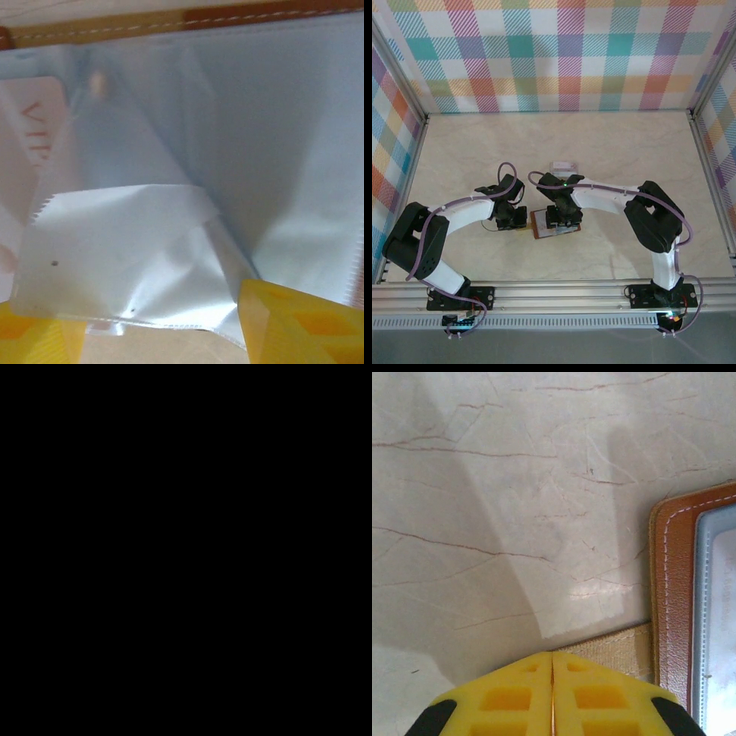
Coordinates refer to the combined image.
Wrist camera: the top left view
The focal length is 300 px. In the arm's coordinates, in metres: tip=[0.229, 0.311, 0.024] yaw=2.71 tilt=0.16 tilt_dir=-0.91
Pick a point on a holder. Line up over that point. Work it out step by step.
Holder: at (101, 30)
Spot straight below the gripper: (162, 295)
Offset right in the picture ≈ -0.016 m
Offset up in the picture ≈ 0.075 m
Picture right, in the arm's axes = (cos(yaw), sin(yaw)) = (cos(2.71), sin(2.71)) = (-0.908, 0.418)
Picture up, in the arm's axes = (-sin(yaw), cos(yaw)) = (-0.418, -0.908)
Move = offset right × picture right + offset up × picture up = -0.016 × (-0.908, 0.418) + 0.075 × (-0.418, -0.908) = (-0.017, -0.075) m
New position = tip + move = (0.229, 0.311) + (-0.017, -0.075) = (0.212, 0.236) m
Distance to move = √((-0.017)² + (-0.075)²) = 0.077 m
Lined up already (within 0.02 m)? 0.077 ≥ 0.02, so no
